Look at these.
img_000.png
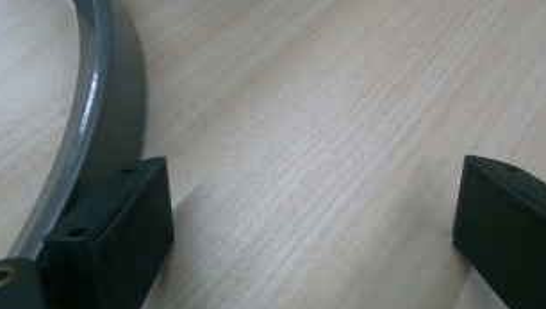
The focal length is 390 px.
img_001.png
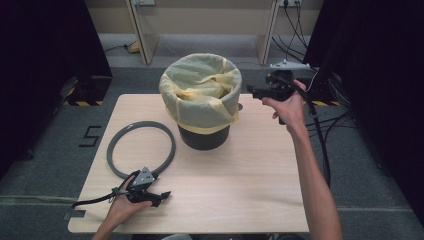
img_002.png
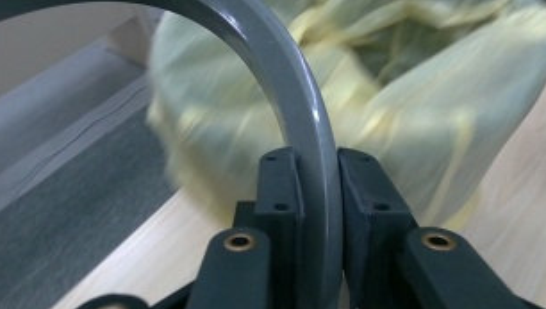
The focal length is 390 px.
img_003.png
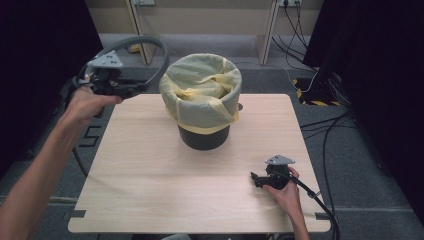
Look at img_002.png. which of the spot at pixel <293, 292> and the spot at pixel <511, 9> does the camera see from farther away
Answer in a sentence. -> When the spot at pixel <293, 292> and the spot at pixel <511, 9> are compared by camera distance, the farther is the spot at pixel <511, 9>.
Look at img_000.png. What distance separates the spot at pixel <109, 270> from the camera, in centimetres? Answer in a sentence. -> Seen from the camera, the spot at pixel <109, 270> lies at a depth of 6.4 cm.
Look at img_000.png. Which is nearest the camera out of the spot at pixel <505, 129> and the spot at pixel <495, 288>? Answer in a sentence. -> The nearer to the camera, of the spot at pixel <505, 129> and the spot at pixel <495, 288>, is the spot at pixel <495, 288>.
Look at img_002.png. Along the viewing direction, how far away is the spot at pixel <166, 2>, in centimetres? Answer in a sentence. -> The spot at pixel <166, 2> sits 15.9 cm from the camera.
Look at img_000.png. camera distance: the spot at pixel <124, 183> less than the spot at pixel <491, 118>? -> Yep.
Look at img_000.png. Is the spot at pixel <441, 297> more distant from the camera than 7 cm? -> Yep.
